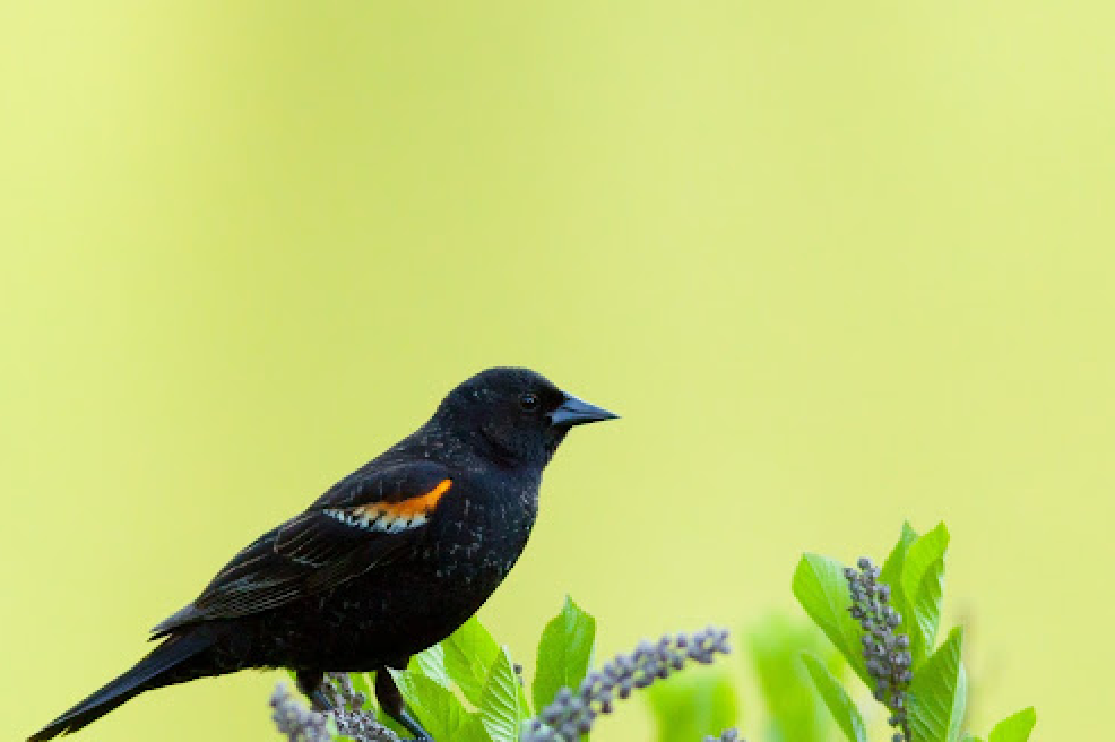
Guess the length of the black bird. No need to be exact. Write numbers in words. twenty centimetres
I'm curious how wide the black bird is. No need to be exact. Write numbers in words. eight centimetres
